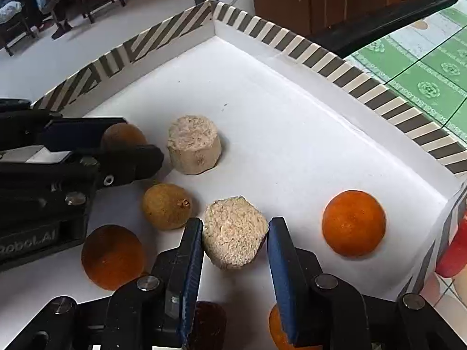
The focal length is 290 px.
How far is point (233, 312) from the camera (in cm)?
11.8
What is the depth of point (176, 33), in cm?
21.2
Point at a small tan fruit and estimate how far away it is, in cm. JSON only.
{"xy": [164, 206], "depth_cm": 13.3}
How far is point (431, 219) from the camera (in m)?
0.129
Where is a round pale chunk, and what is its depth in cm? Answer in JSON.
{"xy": [195, 144], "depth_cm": 15.2}
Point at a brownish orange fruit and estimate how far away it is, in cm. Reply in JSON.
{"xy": [113, 256], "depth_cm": 11.5}
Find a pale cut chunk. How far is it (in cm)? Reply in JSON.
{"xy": [235, 231], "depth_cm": 11.4}
